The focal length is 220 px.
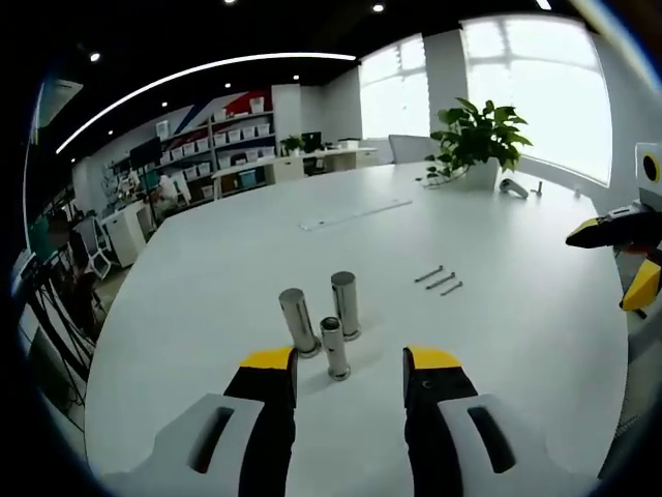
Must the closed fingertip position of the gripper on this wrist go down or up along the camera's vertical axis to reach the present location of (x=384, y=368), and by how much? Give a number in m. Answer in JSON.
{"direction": "down", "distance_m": 0.038}

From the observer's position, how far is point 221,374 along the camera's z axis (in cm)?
15.7

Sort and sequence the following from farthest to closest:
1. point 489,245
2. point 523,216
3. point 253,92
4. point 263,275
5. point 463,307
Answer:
point 253,92 > point 523,216 > point 489,245 > point 263,275 > point 463,307

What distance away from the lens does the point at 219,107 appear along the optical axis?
3724 mm

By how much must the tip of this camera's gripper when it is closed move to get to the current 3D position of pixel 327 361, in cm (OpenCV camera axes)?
(-1.8, 3.6, 5.8)

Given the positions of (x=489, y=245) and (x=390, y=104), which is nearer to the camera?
(x=489, y=245)

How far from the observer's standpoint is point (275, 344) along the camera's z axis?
0.631 feet

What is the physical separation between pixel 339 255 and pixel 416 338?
179mm

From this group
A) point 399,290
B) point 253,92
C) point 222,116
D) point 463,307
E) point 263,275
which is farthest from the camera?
point 253,92

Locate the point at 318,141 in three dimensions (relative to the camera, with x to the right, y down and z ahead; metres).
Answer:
(-0.448, -1.919, 3.399)

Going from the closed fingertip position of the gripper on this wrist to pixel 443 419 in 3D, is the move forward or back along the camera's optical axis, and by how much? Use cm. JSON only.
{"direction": "back", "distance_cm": 6.8}

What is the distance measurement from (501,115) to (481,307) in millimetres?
766

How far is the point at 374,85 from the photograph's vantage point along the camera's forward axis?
10.379ft

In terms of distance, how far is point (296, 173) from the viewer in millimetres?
2628

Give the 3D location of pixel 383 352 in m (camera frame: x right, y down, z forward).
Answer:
(0.035, 0.088, 0.178)

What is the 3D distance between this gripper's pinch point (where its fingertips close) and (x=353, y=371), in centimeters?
6.3

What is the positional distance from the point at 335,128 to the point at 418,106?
266.5cm

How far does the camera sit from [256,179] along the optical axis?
413.7cm

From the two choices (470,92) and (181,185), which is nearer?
(470,92)

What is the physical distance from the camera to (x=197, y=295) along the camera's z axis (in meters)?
0.26

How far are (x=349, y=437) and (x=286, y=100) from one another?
5829 mm

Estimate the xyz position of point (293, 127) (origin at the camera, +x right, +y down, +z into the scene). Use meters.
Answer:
(-1.225, -3.014, 4.559)

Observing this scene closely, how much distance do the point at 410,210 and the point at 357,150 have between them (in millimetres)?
2905

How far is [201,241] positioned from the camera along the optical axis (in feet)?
1.42

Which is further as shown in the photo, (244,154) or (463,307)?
(244,154)

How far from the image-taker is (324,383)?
15.4 centimetres

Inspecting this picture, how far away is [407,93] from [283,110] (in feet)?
10.17
